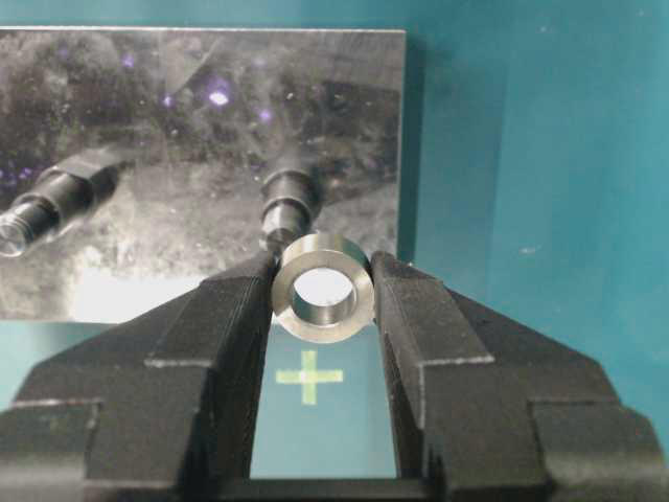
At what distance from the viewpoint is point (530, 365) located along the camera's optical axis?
0.292 ft

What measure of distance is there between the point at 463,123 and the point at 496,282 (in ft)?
0.210

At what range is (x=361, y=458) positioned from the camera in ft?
0.965

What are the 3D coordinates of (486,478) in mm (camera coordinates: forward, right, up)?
(77, 18, -25)

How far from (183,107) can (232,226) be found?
0.042m

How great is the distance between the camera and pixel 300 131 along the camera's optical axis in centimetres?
21.9

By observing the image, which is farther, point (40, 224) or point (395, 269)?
point (40, 224)

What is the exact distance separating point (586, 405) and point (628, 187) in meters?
0.194

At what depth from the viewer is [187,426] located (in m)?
0.082

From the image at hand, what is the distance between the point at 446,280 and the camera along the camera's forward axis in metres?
0.264

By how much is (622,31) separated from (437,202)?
0.278 ft

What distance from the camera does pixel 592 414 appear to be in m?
0.079

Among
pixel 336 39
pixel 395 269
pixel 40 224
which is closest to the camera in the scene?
pixel 395 269

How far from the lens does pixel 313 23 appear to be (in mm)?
229

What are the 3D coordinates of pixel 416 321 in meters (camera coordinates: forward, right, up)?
(0.107, 0.014, -0.010)

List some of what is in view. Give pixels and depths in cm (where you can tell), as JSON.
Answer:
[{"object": "steel washer", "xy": [322, 288]}, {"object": "shaft", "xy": [290, 209], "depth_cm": 18.4}]

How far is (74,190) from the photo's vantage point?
0.202 metres

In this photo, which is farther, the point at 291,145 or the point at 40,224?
the point at 291,145
